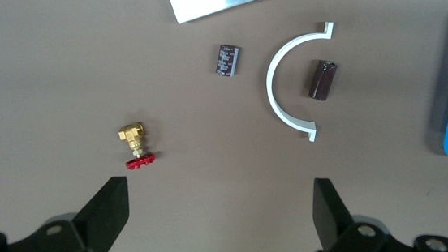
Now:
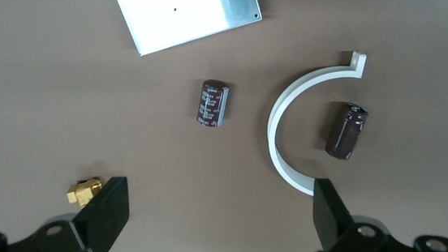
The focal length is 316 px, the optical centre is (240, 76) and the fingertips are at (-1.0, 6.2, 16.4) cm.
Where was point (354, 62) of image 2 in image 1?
[325, 29]
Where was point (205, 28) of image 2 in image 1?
[223, 4]
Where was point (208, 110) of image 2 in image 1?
[224, 63]
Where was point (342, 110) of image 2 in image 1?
[319, 65]
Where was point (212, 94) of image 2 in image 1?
[227, 51]
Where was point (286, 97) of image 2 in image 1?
[278, 55]
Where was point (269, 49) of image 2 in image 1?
[266, 21]
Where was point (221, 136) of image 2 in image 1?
[233, 86]
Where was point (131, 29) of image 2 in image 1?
[173, 6]
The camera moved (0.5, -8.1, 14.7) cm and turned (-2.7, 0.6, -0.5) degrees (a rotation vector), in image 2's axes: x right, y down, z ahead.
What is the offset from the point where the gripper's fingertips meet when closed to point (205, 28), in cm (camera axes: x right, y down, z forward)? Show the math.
Same point in image 1: (223, 4)
Lens distortion: small
Without the rotation = (223, 4) rotated by (2.7, -0.6, 0.5) degrees = (220, -12)
Shift in y = -12 - 28 = -40 px
Pixels from centre = -12 - 76 = -88 px
Depth = (focal length × move down - pixels from centre × move ahead) / shift = (316 × (-8.1) - (-88) × 14.7) / (-40) = (-2559.6 - (-1293.6)) / (-40) = -1266 / (-40) = 31.6 cm
Right of the camera = (x - centre x) × depth / focal length = (205 - 240) × 31.6 / 316 = -3.5 cm
Down from the camera = (y - centre y) × depth / focal length = (28 - 76) × 31.6 / 316 = -4.8 cm
Offset = (right, down, depth) - fingertips = (-3.5, -4.8, 31.6) - (-1.0, 6.2, 16.4) = (-2.5, -11.0, 15.2) cm
Between the fingers? no
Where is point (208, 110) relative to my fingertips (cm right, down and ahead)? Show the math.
Same point in image 1: (224, 63)
Lens distortion: small
Without the rotation = (224, 63) rotated by (2.7, -0.6, 0.5) degrees = (221, 48)
Shift in y = 48 - 110 = -62 px
Pixels from centre = 48 - 76 = -28 px
Depth = (focal length × move down - pixels from centre × move ahead) / shift = (316 × (-8.1) - (-28) × 14.7) / (-62) = (-2559.6 - (-411.6)) / (-62) = -2148 / (-62) = 34.6 cm
Right of the camera = (x - centre x) × depth / focal length = (208 - 240) × 34.6 / 316 = -3.5 cm
Down from the camera = (y - centre y) × depth / focal length = (110 - 76) × 34.6 / 316 = 3.7 cm
Offset = (right, down, depth) - fingertips = (-3.5, 3.7, 34.6) - (-1.0, 6.2, 16.4) = (-2.5, -2.5, 18.2) cm
Between the fingers? no
